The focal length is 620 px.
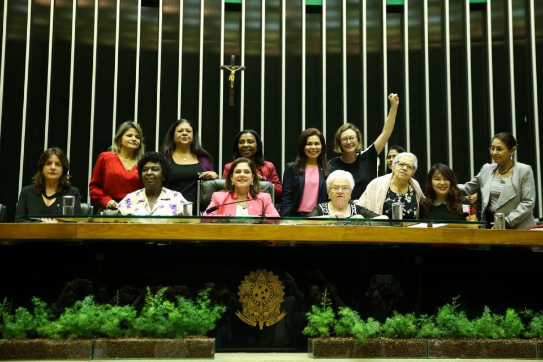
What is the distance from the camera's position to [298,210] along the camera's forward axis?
4.25 m

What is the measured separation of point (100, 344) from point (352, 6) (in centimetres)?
541

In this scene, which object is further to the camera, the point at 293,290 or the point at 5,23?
the point at 5,23

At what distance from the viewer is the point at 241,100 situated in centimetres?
664

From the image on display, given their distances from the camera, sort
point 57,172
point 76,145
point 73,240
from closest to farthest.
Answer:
point 73,240, point 57,172, point 76,145

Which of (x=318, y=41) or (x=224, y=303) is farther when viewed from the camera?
(x=318, y=41)

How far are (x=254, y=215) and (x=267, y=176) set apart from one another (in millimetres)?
1043

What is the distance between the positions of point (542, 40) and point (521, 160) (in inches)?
51.5

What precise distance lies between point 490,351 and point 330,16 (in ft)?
16.5

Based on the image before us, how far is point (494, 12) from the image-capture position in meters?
6.82

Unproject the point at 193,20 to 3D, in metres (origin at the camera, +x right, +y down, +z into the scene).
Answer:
(-0.86, -1.76, 6.81)

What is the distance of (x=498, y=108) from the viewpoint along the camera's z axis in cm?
662

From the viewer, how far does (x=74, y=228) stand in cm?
252

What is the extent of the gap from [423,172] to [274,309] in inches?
167

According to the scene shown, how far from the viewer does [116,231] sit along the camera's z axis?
2504mm

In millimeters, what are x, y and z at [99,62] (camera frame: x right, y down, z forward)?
(-1821, -1257, 6598)

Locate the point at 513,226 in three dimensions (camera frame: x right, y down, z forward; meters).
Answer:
(1.66, 0.31, 4.27)

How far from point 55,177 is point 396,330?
245cm

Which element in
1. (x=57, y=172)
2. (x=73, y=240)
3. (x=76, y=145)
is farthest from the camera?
(x=76, y=145)

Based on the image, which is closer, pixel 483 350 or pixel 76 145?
pixel 483 350

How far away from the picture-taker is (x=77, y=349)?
2.40m

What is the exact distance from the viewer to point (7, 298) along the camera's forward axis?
263 centimetres

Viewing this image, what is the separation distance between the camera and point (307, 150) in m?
4.36
